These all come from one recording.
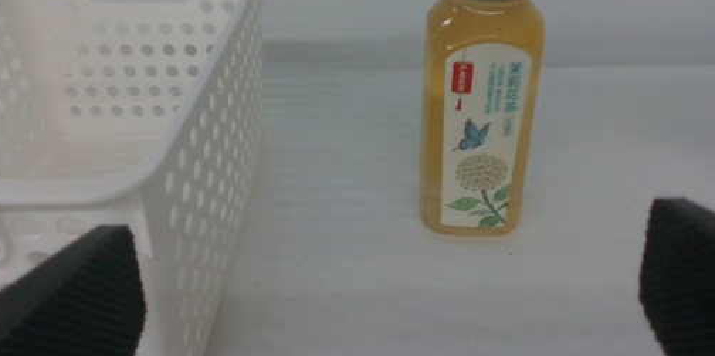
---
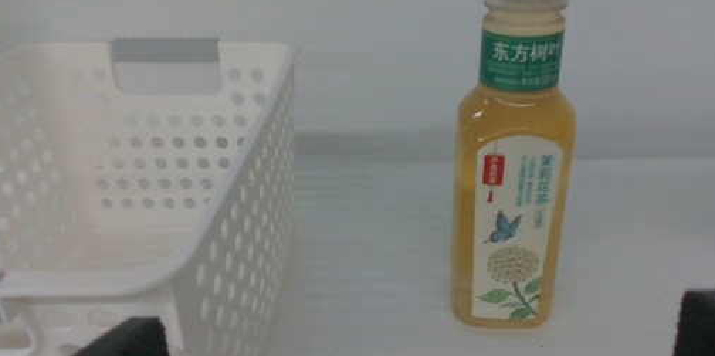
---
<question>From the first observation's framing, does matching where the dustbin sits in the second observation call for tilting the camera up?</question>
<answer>yes</answer>
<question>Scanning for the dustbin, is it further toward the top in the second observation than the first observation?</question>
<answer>no</answer>
